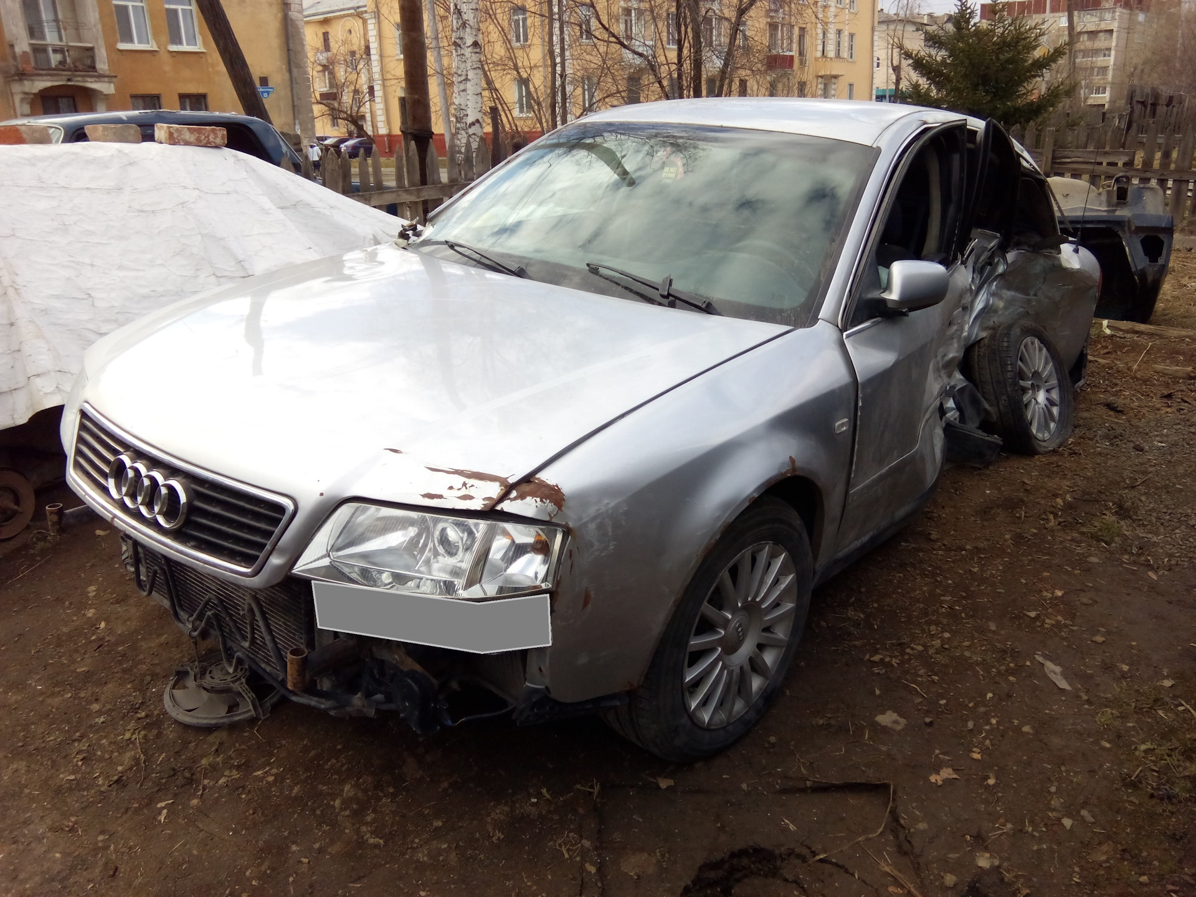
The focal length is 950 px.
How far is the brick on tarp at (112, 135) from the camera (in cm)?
525.4
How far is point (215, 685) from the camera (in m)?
2.82
